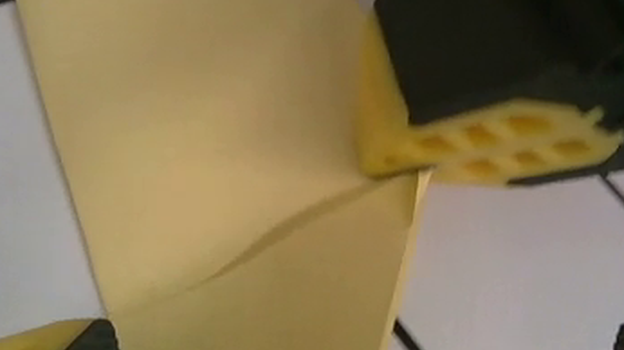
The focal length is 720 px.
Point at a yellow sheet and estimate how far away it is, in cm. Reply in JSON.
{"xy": [197, 80], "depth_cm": 20.9}
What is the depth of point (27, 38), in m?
0.20
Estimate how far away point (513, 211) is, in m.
0.22
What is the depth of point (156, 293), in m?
0.17
